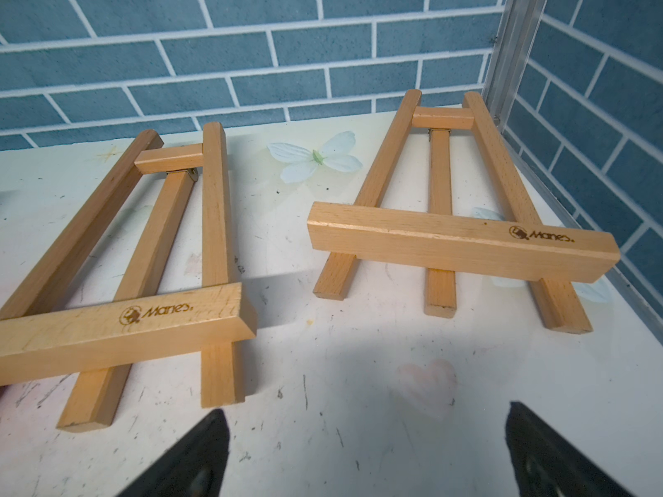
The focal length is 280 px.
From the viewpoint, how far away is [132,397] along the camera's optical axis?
0.182m

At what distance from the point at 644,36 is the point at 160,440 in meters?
0.443

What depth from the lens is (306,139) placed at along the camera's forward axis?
0.355 metres

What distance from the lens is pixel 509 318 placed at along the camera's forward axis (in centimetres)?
18.0

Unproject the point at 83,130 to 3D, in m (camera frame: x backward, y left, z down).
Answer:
(-0.425, 0.334, -0.149)

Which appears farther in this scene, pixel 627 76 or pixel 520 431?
pixel 627 76

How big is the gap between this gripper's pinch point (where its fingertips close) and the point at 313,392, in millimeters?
82

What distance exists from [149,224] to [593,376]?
34.5 centimetres

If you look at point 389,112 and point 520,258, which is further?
point 389,112

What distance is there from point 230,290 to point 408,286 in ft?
0.404

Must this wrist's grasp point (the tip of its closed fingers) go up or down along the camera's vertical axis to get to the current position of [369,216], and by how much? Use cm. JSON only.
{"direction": "up", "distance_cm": 7.4}

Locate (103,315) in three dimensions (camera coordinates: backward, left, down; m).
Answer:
(-0.161, 0.120, 0.034)

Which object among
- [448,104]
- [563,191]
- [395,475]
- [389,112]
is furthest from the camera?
[448,104]

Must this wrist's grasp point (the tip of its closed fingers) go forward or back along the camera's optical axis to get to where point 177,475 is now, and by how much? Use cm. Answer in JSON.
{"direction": "back", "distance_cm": 2.1}

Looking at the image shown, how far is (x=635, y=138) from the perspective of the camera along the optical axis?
22.1cm

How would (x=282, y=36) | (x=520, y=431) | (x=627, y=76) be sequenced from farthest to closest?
(x=282, y=36) > (x=627, y=76) > (x=520, y=431)

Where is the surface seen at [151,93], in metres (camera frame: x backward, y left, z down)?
(-0.392, 0.228, -0.185)

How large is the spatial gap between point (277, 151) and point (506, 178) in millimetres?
248

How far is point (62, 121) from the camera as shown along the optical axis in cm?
41.5

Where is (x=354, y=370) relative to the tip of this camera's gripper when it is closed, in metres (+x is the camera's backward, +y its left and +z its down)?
(-0.079, -0.005, 0.018)

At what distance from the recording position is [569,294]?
0.166 metres

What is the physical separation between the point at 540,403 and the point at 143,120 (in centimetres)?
52.2

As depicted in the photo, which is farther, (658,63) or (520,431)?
(658,63)

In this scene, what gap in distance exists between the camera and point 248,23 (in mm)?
340

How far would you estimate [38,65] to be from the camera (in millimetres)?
371

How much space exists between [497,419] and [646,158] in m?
0.250

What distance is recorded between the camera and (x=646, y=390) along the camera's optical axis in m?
0.142
